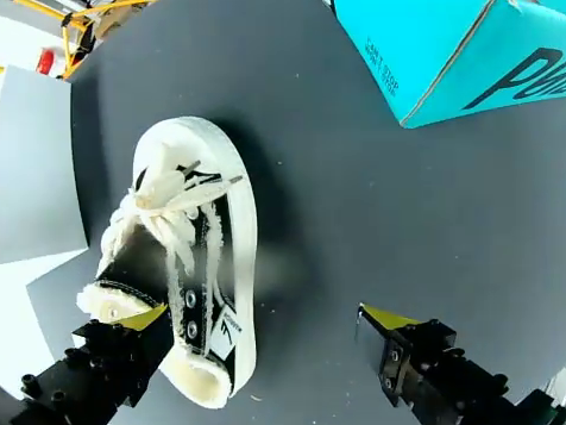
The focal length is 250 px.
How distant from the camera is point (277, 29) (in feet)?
0.641

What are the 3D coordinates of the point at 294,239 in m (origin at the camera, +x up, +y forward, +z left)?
(-0.022, 0.202, -0.009)

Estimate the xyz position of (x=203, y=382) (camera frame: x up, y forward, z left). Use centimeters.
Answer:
(-14.6, 17.2, 6.6)

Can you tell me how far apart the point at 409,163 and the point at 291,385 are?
22.9cm

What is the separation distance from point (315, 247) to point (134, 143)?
218mm

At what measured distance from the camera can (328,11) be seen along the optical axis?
18.4 cm

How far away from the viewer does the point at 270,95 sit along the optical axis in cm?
20.1

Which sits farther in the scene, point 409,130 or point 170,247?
point 409,130

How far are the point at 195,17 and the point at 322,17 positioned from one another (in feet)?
0.482

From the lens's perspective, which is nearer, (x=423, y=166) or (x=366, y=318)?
(x=366, y=318)

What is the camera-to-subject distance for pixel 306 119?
0.641 feet

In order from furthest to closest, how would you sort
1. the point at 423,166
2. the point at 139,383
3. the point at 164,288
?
1. the point at 423,166
2. the point at 164,288
3. the point at 139,383

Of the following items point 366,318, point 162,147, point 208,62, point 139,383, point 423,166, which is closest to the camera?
point 139,383

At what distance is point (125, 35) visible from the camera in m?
0.240

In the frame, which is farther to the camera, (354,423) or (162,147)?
(354,423)

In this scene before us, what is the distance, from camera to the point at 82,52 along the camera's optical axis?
108.7 centimetres

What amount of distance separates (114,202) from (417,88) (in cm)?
30.7

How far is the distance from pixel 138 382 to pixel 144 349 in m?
0.014

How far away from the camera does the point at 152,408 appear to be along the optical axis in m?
0.255

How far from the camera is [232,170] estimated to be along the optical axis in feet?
0.581

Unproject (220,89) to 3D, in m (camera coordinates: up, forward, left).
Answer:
(0.115, 0.210, 0.057)

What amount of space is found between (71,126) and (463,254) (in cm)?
51.3

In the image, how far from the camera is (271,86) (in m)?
0.200
